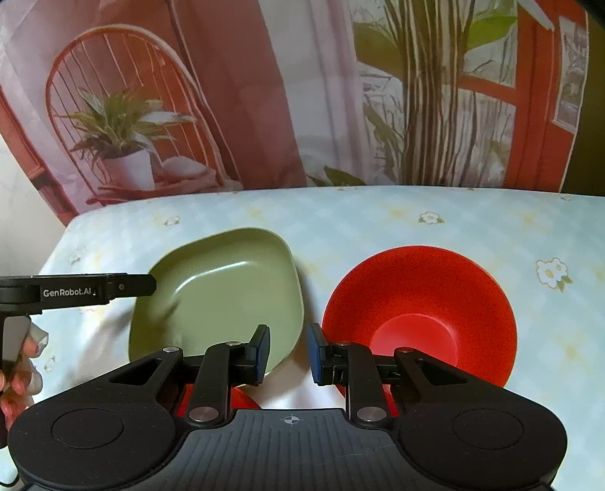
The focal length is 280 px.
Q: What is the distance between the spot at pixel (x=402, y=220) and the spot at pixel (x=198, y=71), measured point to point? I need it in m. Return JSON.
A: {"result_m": 0.314}
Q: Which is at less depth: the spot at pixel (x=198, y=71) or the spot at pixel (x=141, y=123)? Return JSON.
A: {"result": "spot at pixel (x=198, y=71)"}
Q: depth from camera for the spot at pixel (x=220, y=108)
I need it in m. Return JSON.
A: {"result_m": 0.354}
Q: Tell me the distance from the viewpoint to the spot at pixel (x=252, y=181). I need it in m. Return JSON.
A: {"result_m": 0.449}
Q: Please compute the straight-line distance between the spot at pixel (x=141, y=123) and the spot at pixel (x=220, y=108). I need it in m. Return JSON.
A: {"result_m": 0.155}
